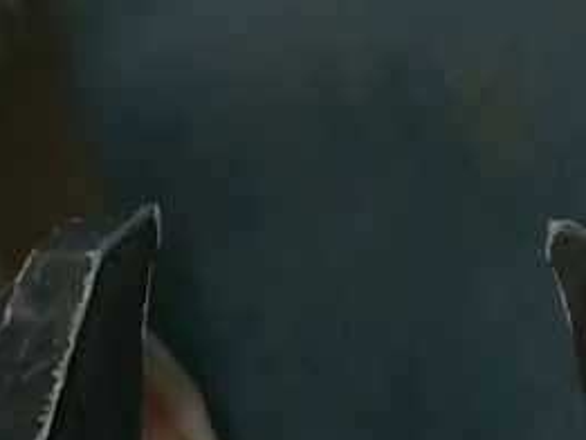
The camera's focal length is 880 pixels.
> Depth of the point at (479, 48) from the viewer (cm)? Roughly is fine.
26 cm
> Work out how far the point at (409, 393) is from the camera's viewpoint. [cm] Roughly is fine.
21 cm
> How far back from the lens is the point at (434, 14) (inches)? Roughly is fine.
11 in
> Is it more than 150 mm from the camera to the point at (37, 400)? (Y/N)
N
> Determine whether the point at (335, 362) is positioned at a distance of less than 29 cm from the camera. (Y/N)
Y
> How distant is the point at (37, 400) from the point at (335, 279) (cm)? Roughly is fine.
17 cm
